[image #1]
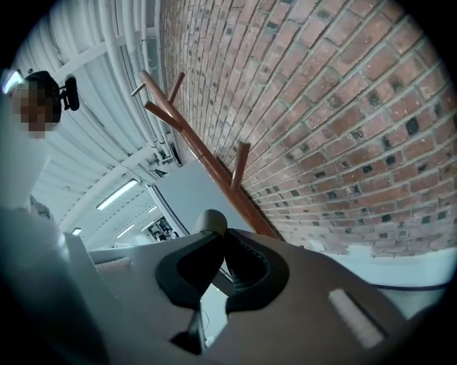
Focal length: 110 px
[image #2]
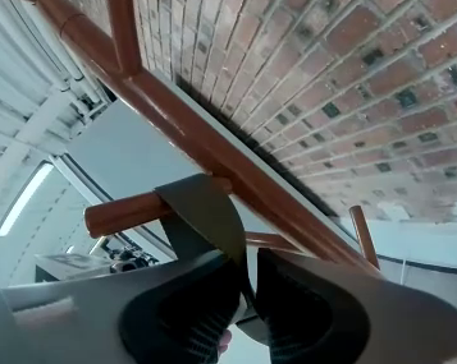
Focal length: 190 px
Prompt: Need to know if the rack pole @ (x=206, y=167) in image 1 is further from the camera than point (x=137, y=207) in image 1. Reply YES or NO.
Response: NO

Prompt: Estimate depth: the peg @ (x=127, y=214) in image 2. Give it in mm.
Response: 112

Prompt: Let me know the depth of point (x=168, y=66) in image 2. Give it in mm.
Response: 767

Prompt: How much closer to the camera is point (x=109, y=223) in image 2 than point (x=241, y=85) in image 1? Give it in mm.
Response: 251

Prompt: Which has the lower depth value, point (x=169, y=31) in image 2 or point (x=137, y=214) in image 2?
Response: point (x=137, y=214) in image 2

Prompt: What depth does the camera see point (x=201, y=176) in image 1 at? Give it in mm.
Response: 779

